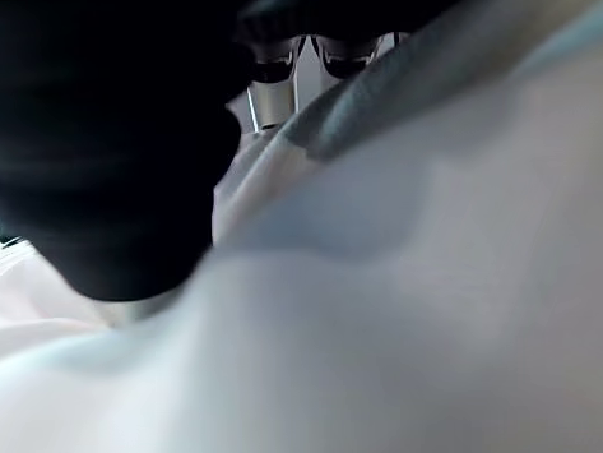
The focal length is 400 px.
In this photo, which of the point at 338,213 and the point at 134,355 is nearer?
the point at 134,355

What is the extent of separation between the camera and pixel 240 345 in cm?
9.9

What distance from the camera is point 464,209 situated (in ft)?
0.33

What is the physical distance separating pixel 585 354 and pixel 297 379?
0.191 ft

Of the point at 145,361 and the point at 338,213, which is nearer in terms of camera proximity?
the point at 145,361

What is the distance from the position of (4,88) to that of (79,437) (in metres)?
0.06

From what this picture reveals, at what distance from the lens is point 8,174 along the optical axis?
0.07 metres

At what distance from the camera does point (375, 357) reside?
0.09 meters

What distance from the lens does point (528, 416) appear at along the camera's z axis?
0.07m

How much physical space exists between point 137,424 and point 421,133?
0.10m

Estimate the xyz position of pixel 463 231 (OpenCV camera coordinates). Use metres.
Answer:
(0.039, 0.001, 0.097)

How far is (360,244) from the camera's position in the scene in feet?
0.34

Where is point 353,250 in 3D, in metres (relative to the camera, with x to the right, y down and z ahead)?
(0.014, 0.006, 0.104)

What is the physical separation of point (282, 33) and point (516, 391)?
9.8 cm

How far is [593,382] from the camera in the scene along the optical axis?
7.3cm

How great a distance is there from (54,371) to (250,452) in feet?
0.15

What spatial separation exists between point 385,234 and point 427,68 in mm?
41

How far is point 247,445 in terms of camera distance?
8.5 cm

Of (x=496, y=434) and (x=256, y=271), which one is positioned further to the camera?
(x=256, y=271)

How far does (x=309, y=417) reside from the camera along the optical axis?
85 millimetres

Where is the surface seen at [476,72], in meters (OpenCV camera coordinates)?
(0.035, -0.031, 0.084)
